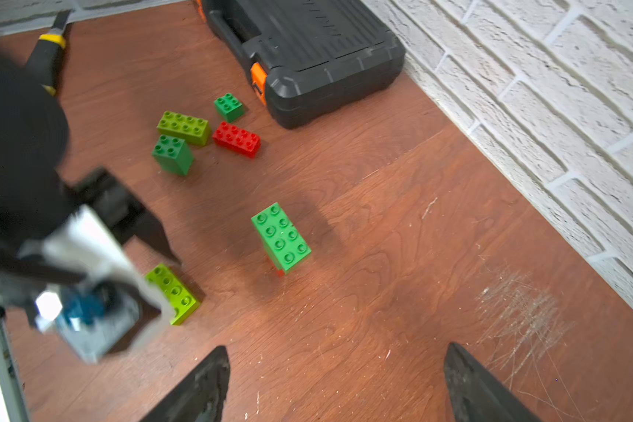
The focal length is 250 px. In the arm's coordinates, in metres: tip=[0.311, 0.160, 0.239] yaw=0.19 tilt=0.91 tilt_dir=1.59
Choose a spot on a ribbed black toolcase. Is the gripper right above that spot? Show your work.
Ribbed black toolcase: at (308, 57)
Where the gripper would land: (300, 345)
Gap right in the picture ≈ -0.021 m, ignoring height (the point only appears right of the landing spot because of the viewpoint)
Gap up in the picture ≈ 0.380 m
Picture right, in the arm's axes = (cos(yaw), sin(yaw)) = (cos(0.19), sin(0.19)) = (0.982, 0.189)
Picture up, in the arm's axes = (-sin(yaw), cos(yaw)) = (-0.189, 0.982)
Move = gap right · picture right + gap up · picture up = -0.021 · (0.982, 0.189) + 0.380 · (-0.189, 0.982) = (-0.092, 0.369) m
Target = tip + move = (0.311, 0.160) + (-0.092, 0.369) = (0.219, 0.529) m
Distance to move = √((-0.092)² + 0.369²) = 0.380 m
Lined up (within 0.02 m)? 0.380 ≥ 0.02, so no
